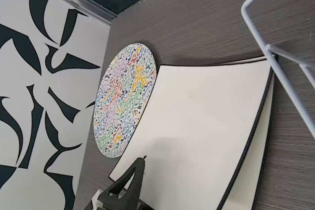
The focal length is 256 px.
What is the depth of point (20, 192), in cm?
68.9
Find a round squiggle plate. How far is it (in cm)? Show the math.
Location: (125, 100)
Edges: (98, 148), (145, 45)
Apparent size = √((145 − 98)² + (148 − 45)²) = 113 px
Real size ≈ 25.5 cm
Distance from the camera = focal length × real size / apparent size = 256 × 25.5 / 113 = 57.8 cm
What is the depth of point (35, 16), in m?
0.699
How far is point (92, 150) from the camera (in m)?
0.681
